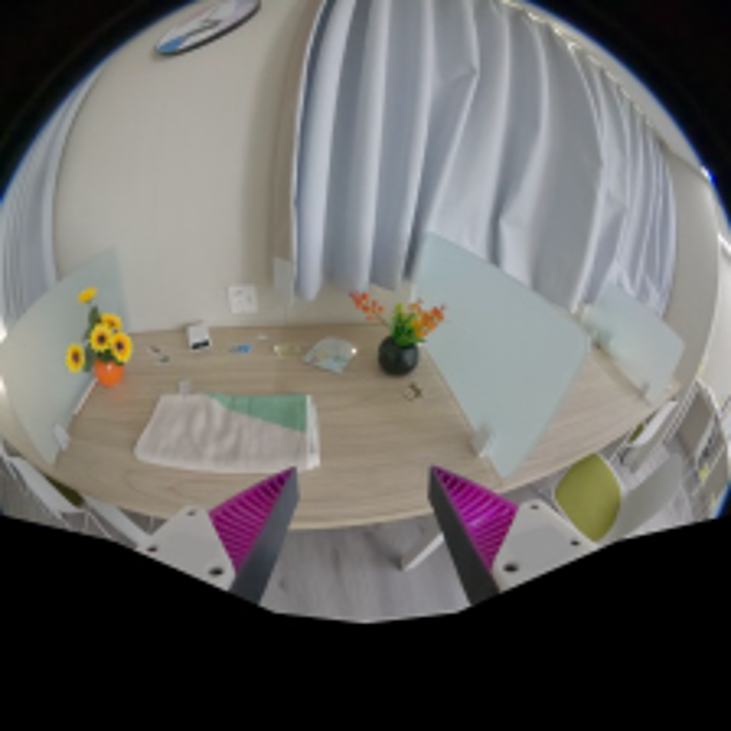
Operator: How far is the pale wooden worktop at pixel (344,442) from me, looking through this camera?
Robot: 532 millimetres
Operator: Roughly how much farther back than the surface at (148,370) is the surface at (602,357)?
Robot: 407 millimetres
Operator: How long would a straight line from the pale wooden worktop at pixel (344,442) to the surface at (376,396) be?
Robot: 154 millimetres
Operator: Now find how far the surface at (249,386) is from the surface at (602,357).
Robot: 1462 millimetres
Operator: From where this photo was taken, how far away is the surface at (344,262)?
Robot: 688 millimetres
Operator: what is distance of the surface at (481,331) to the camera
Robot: 541 millimetres
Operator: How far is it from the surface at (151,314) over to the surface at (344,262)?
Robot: 656 millimetres
